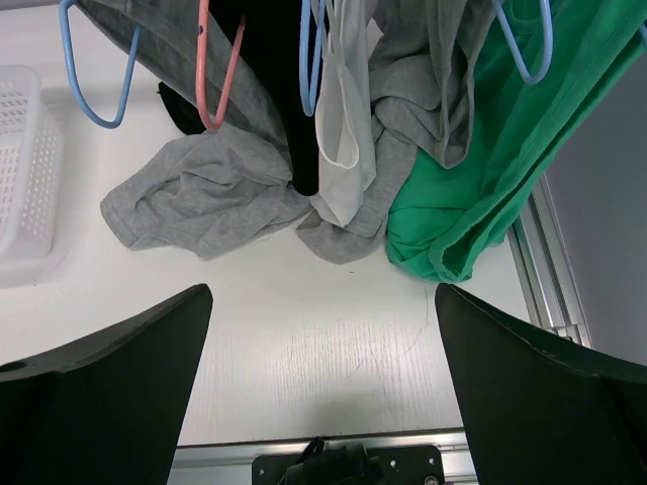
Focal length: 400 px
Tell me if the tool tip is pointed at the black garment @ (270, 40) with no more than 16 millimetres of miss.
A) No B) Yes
A) No
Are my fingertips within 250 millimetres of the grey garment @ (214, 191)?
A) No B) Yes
A) No
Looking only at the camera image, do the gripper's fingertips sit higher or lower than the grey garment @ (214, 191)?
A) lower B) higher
A) lower
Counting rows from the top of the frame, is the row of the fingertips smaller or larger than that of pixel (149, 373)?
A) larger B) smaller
B) smaller
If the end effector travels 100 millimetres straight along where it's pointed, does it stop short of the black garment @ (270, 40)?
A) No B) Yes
B) Yes
